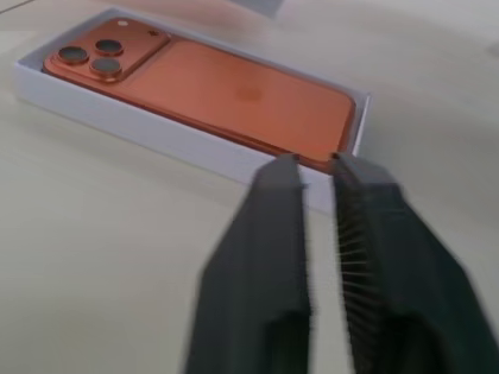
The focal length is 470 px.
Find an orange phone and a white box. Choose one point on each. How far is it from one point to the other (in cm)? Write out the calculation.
Orange phone: pixel (272, 111), depth ≈ 24.8 cm
White box: pixel (102, 113), depth ≈ 23.4 cm
Gap in the image plane ≈ 8.5 cm
Depth gap = 24.8 - 23.4 = 1.4 cm
Distance = √(gap in the image plane² + depth gap²) = √(8.5² + 1.4²) = 8.6 cm
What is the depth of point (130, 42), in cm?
26.9
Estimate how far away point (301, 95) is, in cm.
26.6
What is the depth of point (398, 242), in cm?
6.8
